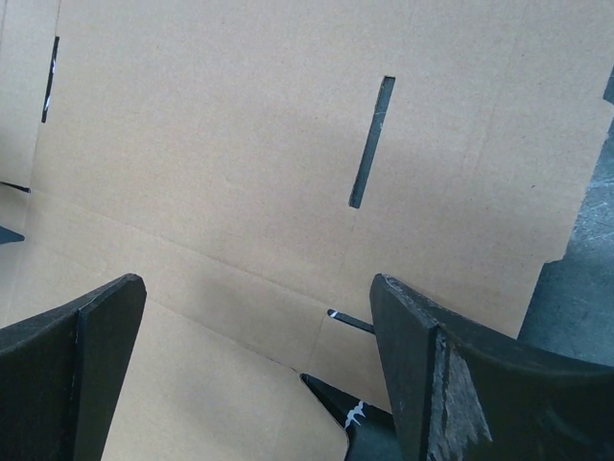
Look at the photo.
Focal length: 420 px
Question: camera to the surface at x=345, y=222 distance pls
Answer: Close to 0.161 m.

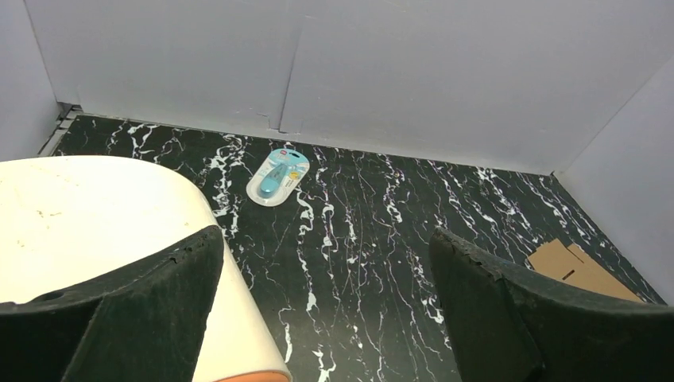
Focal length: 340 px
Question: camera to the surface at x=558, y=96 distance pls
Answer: Close to 0.768 m.

